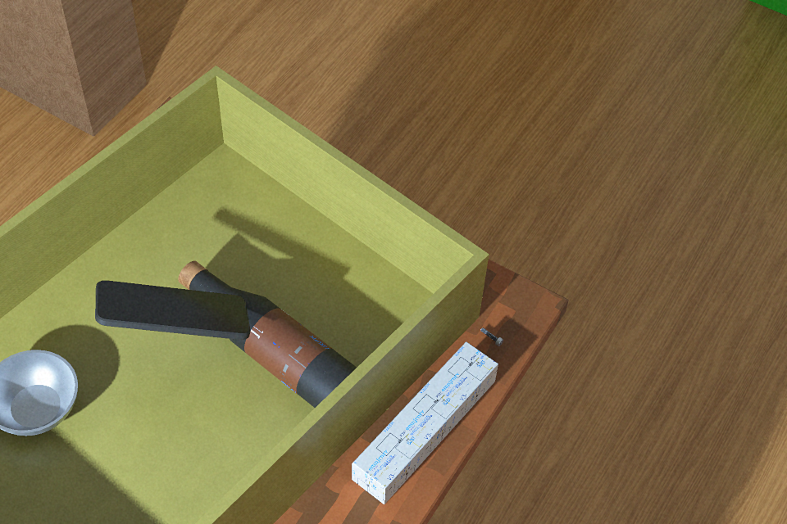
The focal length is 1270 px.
The actual length of the box is close to 0.2 meters.
The distance between the lens and the phone is 1.3 meters.
